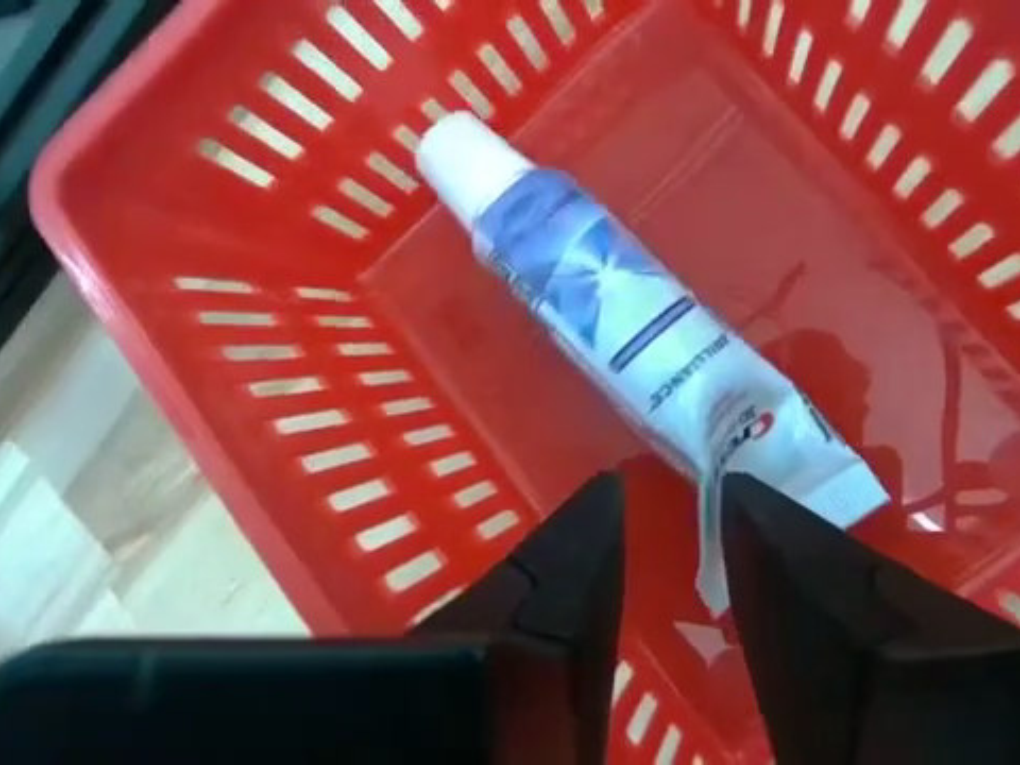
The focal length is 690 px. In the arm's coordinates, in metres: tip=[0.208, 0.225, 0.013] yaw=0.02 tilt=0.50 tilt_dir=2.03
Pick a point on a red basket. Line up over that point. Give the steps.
Red basket: at (207, 404)
Spot straight below the gripper: (691, 501)
Gap right in the image ≈ -0.056 m
Gap up in the image ≈ 0.015 m
Image right, in the arm's axes = (cos(yaw), sin(yaw)) = (cos(0.02), sin(0.02)) = (1.000, 0.020)
Image up, in the arm's axes = (-sin(yaw), cos(yaw)) = (-0.020, 1.000)
Move = gap right × image right + gap up × image up = -0.056 × (1.000, 0.020) + 0.015 × (-0.020, 1.000) = (-0.056, 0.014) m
Target = tip + move = (0.208, 0.225) + (-0.056, 0.014) = (0.152, 0.239) m
Length of the move = √((-0.056)² + 0.014²) = 0.058 m
Lined up before the move (within 0.02 m)? 0.058 ≥ 0.02, so no
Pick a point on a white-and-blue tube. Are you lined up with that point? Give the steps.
White-and-blue tube: at (630, 319)
Spot straight below the gripper: (691, 501)
Gap right in the image ≈ -0.005 m
Gap up in the image ≈ 0.029 m
Image right, in the arm's axes = (cos(yaw), sin(yaw)) = (cos(0.02), sin(0.02)) = (1.000, 0.020)
Image up, in the arm's axes = (-sin(yaw), cos(yaw)) = (-0.020, 1.000)
Move = gap right × image right + gap up × image up = -0.005 × (1.000, 0.020) + 0.029 × (-0.020, 1.000) = (-0.006, 0.029) m
Target = tip + move = (0.208, 0.225) + (-0.006, 0.029) = (0.202, 0.254) m
Length of the move = √((-0.006)² + 0.029²) = 0.030 m
Lined up (within 0.02 m)? 0.030 ≥ 0.02, so no
